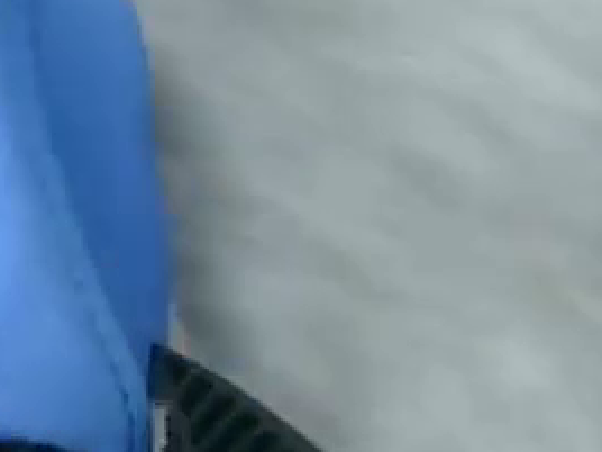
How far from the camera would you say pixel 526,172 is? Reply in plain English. I'd say 17.4 cm.
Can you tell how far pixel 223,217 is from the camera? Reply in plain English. It's about 17.2 cm away.
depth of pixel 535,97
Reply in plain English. Around 17.0 cm.
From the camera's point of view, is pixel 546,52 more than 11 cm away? yes
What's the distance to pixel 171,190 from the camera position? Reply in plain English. That's 17.0 cm.
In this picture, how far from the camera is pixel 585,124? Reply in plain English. About 17.2 cm.
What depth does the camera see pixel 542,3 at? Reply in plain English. 16.5 cm.
